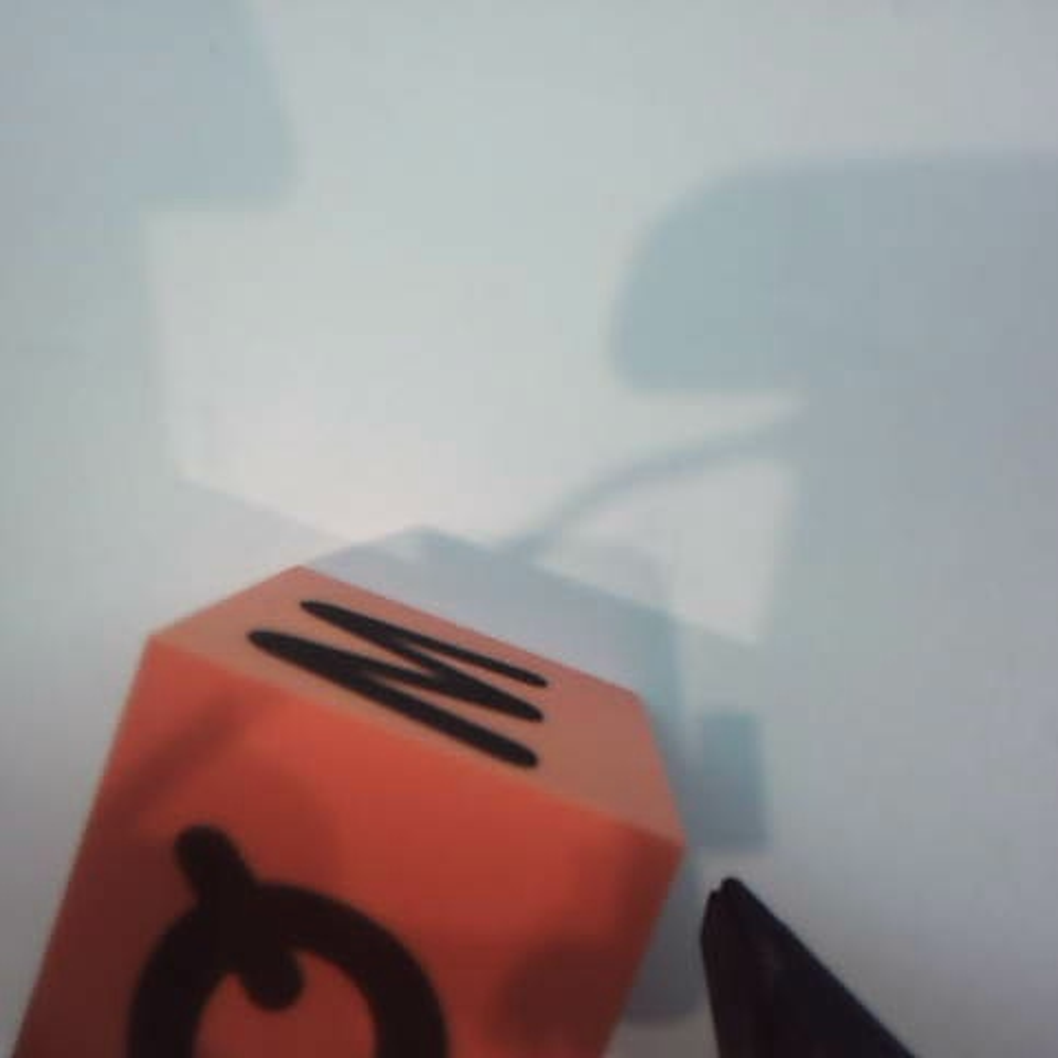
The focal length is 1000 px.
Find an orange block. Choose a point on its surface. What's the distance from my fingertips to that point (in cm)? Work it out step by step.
Where the fingertips would meet: pixel (340, 916), depth ~ 9.6 cm
Orange block: pixel (384, 836), depth ~ 9.0 cm
Forward = object depth - fingertip depth = 9.0 - 9.6 = -0.6 cm
Right of the fingertips ~ 0.5 cm
Down from the fingertips ~ -0.9 cm
Distance = sqrt(forward**2 + right**2 + down**2) = sqrt((-0.6)**2 + 0.5**2 + (-0.9)**2) = 1.2 cm
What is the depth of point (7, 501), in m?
0.14
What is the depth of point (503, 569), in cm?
13.7
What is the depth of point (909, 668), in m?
0.13
